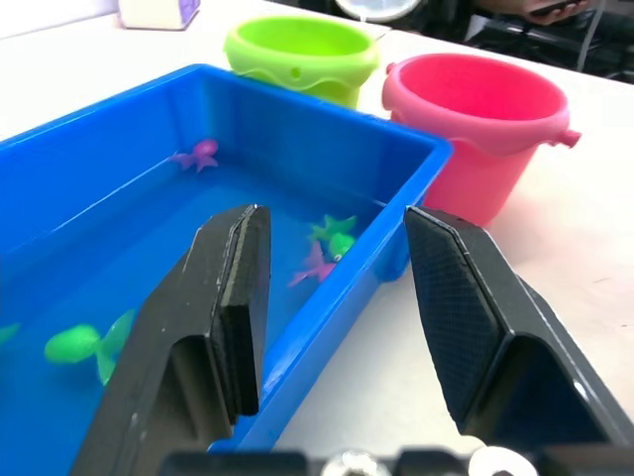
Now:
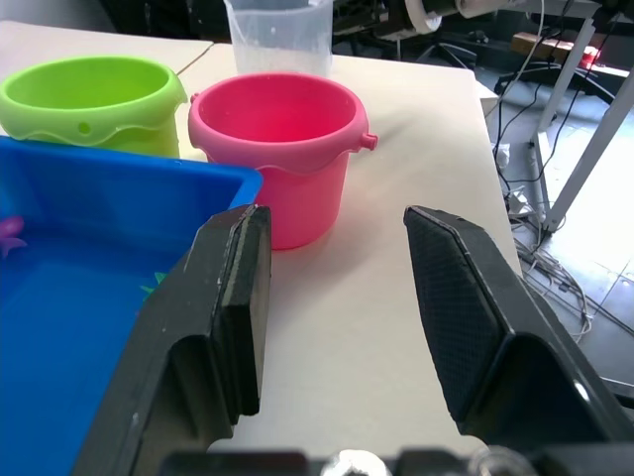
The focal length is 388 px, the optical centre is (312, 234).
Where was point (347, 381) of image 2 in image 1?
hidden
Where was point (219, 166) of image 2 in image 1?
[411, 130]
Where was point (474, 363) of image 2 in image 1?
on the gripper
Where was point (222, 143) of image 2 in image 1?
[420, 107]
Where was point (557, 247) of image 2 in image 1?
out of view
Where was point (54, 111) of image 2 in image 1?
[275, 53]
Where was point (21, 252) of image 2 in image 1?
[209, 171]
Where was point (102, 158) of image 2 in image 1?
[303, 102]
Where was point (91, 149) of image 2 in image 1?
[295, 93]
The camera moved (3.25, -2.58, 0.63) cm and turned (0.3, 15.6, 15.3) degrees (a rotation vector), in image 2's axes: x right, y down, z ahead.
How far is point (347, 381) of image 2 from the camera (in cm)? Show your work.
Match in image 1: hidden, so can't triangulate
Depth by eye: about 20.6 cm
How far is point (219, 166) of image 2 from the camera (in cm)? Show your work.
Match in image 1: (411, 130)
Lens distortion: small
Without the rotation = (411, 130) rotated by (-0.3, -15.6, -15.3) degrees = (275, 126)
Disparity in x = 275 - 219 = 56 px
Pixels from centre = 275 - 312 = -37 px
Depth = (focal length * move right - pixels from centre * move ahead) / disparity = (388 * 3.25 - (-37) * 0.63) / 56 = (1261 - (-23.31)) / 56 = 1284.31 / 56 = 22.9 cm
